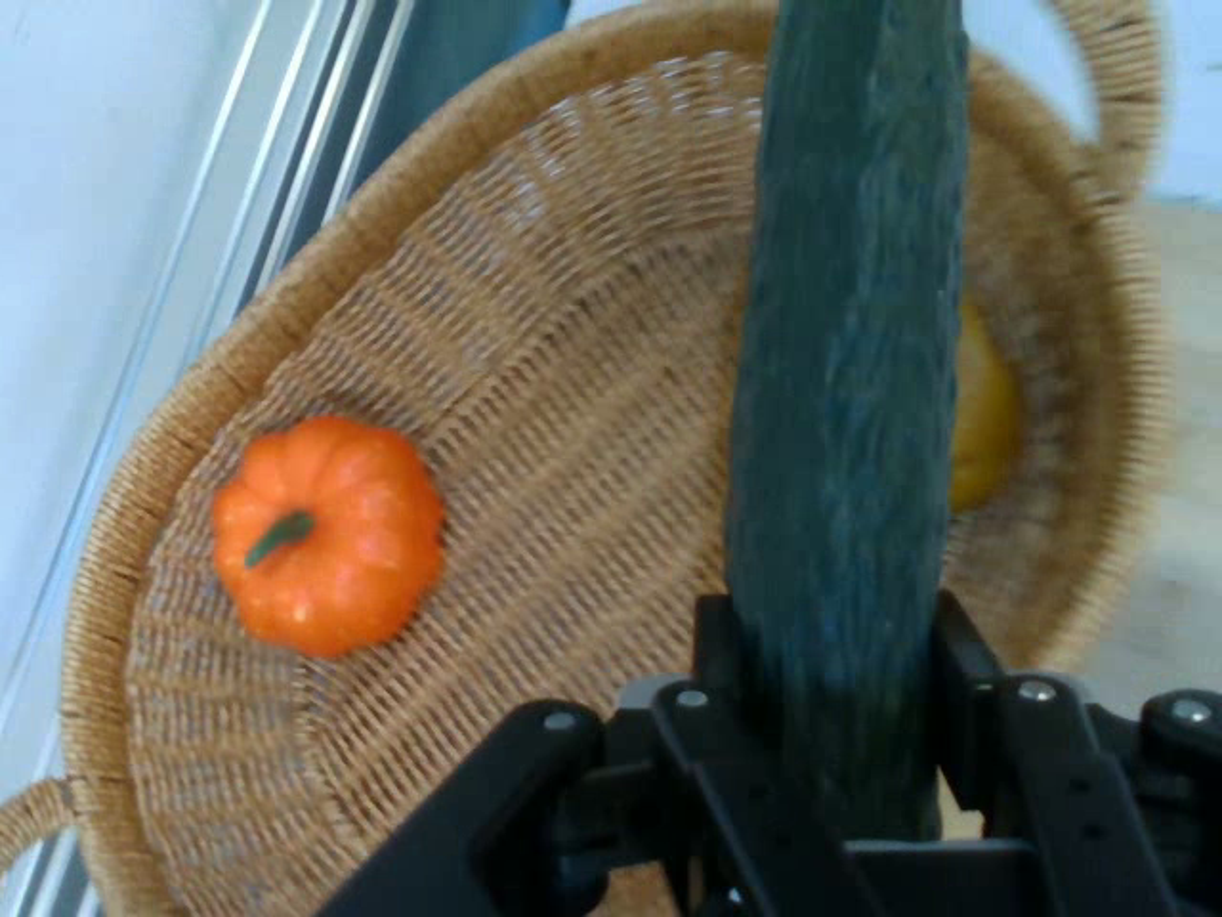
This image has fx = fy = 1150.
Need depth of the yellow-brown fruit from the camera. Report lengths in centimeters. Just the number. 32.2
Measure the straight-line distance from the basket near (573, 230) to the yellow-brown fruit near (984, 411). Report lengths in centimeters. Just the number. 16.8
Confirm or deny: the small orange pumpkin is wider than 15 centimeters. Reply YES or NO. NO
